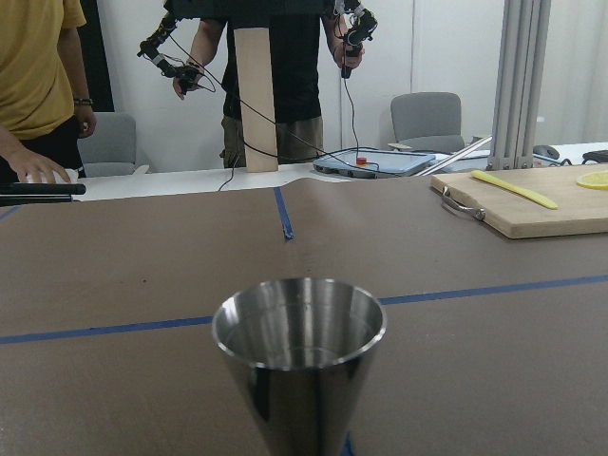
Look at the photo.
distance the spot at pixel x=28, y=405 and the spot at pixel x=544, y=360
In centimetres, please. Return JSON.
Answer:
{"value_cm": 32.1}
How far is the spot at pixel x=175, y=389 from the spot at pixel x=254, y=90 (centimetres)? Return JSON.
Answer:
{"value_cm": 109.5}
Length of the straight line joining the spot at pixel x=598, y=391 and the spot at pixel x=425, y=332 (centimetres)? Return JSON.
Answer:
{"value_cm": 10.7}
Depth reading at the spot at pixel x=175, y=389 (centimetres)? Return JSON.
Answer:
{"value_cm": 27.1}
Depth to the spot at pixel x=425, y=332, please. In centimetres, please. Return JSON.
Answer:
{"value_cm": 31.7}
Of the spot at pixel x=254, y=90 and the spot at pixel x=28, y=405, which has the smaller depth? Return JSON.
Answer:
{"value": "spot at pixel x=28, y=405"}
